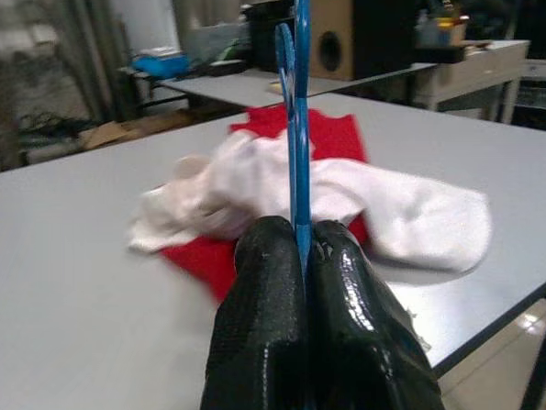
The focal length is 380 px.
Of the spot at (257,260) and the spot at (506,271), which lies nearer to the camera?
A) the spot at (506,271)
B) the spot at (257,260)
B)
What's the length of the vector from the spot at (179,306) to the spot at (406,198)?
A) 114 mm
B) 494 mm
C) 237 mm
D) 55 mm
C)
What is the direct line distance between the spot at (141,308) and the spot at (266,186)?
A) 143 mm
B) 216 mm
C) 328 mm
A)
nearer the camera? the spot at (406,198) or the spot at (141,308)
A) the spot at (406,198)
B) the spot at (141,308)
B)
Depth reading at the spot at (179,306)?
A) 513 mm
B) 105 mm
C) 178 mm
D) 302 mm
D)
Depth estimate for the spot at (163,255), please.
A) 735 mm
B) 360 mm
B)
